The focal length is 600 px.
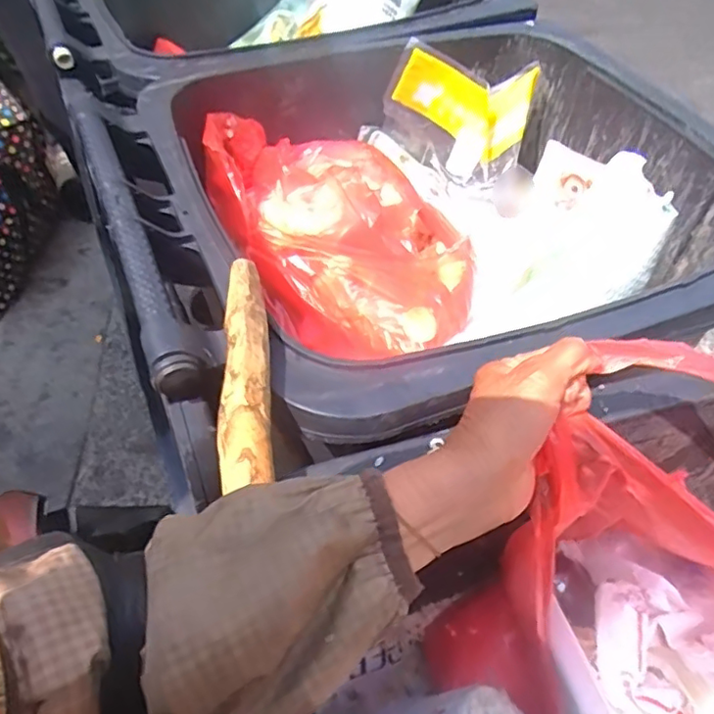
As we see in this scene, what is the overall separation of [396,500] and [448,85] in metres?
0.69

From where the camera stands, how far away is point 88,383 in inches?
64.60

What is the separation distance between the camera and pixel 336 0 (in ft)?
2.92

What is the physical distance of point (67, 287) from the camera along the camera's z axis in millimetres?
1792

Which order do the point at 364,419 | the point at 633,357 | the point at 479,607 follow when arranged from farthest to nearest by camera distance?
the point at 479,607, the point at 364,419, the point at 633,357

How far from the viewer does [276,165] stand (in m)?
0.71

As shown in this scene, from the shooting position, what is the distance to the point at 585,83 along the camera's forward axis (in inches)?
31.64

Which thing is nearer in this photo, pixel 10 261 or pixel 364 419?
pixel 364 419

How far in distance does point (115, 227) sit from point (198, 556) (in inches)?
13.72

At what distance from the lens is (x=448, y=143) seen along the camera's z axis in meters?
0.89

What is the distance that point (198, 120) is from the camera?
2.477 feet

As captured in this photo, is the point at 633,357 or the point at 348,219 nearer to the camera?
the point at 633,357

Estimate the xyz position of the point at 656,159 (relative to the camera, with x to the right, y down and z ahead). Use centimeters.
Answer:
(36.7, -24.2, 73.8)

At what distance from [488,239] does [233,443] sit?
665mm

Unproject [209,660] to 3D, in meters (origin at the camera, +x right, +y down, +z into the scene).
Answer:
(-0.061, 0.126, 0.243)

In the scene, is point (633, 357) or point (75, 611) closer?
point (75, 611)

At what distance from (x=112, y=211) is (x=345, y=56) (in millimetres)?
394

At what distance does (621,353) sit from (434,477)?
5.37 inches

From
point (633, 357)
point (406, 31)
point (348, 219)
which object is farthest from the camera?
point (406, 31)

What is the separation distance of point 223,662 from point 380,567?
0.08m

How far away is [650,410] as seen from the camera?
0.46m

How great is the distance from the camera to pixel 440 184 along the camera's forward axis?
3.033 feet

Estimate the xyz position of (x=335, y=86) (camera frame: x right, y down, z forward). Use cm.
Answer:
(-2.8, -35.3, 79.8)
